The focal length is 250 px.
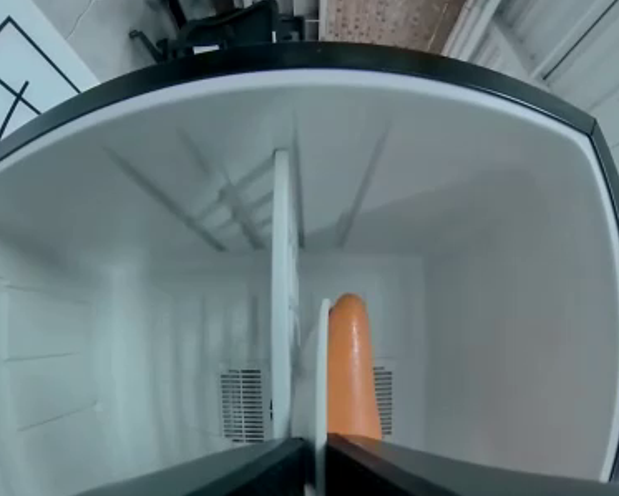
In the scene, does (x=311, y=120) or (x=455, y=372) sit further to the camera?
(x=455, y=372)

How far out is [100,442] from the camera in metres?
0.184

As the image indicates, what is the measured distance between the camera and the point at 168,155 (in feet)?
0.392

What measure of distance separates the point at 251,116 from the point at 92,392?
0.321 meters

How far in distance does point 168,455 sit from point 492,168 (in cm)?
40.9

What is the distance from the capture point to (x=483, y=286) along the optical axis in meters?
0.168

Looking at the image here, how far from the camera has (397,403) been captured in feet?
0.751

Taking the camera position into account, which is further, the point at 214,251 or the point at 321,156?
the point at 214,251

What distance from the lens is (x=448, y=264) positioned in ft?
0.719

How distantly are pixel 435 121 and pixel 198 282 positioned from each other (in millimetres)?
260

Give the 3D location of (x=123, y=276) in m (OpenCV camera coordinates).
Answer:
(-0.226, 0.023, 0.266)

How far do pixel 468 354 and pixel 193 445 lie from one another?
31.0cm

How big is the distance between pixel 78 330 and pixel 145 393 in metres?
0.107

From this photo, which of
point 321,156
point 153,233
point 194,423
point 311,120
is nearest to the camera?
point 311,120

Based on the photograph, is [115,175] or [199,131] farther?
[115,175]

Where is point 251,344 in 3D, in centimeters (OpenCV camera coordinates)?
(-6.3, 10.1, 24.9)

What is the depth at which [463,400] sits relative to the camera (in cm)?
16.7

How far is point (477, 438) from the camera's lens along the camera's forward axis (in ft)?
0.451

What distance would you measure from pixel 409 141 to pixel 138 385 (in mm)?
351

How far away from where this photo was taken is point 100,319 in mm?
237

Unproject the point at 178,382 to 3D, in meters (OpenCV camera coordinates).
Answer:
(-0.153, 0.147, 0.239)

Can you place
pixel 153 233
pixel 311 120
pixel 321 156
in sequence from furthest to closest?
1. pixel 153 233
2. pixel 321 156
3. pixel 311 120

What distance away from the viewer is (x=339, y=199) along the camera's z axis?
173 mm
